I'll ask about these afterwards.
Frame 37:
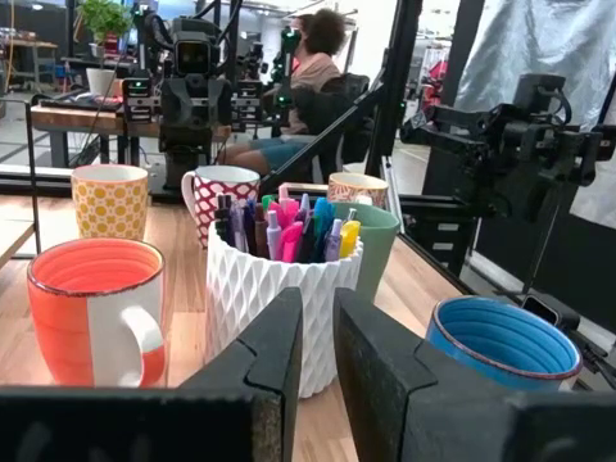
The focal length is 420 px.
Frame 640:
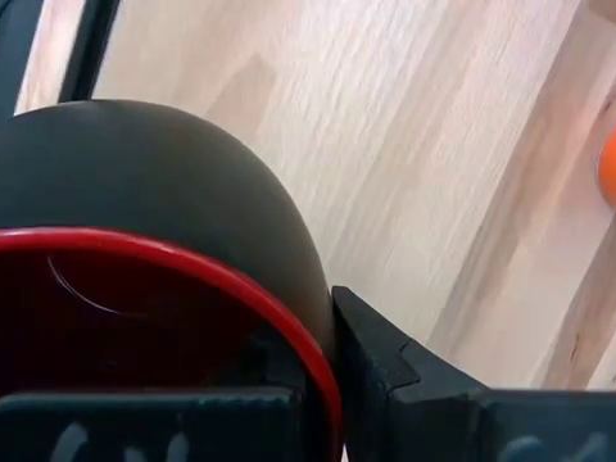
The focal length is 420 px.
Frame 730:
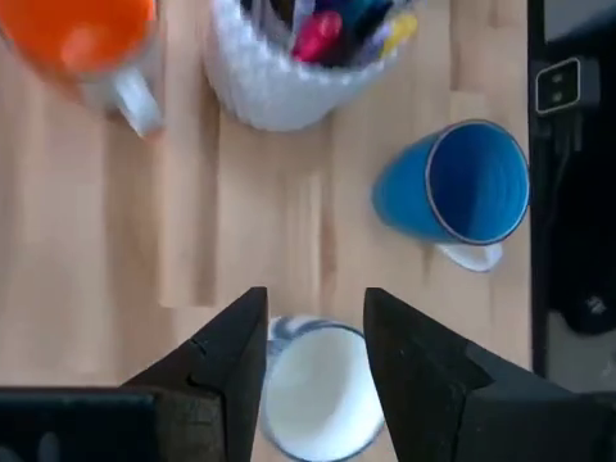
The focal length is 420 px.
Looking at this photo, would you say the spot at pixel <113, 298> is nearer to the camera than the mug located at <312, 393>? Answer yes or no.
No
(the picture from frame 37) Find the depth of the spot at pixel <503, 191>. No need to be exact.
32 inches or so.
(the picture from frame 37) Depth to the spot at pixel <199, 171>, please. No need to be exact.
It's about 21 inches away.
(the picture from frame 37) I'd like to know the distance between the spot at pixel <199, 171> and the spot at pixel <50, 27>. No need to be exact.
Best guess: 171 inches.
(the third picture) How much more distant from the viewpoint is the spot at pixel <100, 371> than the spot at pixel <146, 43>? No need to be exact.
The spot at pixel <100, 371> sits 3 inches further back.
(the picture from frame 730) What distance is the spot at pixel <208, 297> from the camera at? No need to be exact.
Around 13 inches.
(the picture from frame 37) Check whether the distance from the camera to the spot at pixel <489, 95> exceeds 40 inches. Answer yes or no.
Yes
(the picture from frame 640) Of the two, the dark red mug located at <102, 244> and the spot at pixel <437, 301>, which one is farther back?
The spot at pixel <437, 301>, it's more distant.
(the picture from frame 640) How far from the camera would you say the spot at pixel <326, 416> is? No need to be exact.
It's 3 inches away.
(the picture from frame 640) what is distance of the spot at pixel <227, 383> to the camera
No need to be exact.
Maybe 2 inches.
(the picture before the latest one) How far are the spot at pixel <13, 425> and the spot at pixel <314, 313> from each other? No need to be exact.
Around 2 inches, point to point.
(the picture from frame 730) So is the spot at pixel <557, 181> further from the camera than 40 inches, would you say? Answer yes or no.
No
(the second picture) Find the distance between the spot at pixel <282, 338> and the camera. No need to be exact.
It's about 3 inches away.
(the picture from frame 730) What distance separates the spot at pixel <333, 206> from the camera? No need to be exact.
Close to 15 inches.
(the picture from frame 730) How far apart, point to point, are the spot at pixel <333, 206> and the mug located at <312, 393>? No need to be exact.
Straight line: 7 inches.
